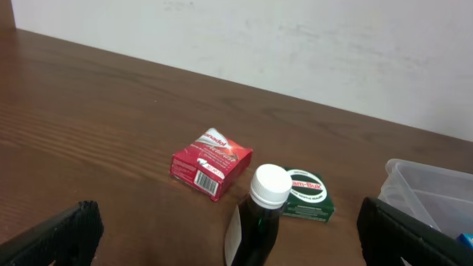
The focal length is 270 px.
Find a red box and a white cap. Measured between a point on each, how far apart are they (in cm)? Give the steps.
Red box: at (209, 163), depth ≈ 31.8 cm
White cap: at (272, 180), depth ≈ 20.4 cm
Offset across the image ≈ 5.4 cm
Depth offset = 31.8 - 20.4 = 11.4 cm
Total distance = √(offset across the image² + depth offset²) = √(5.4² + 11.4²) = 12.6 cm
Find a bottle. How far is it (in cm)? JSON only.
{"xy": [253, 225], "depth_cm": 21.4}
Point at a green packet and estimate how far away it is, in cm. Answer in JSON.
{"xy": [309, 202], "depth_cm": 31.5}
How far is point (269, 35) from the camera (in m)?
0.561
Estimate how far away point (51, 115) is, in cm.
39.1
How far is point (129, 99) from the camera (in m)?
0.473
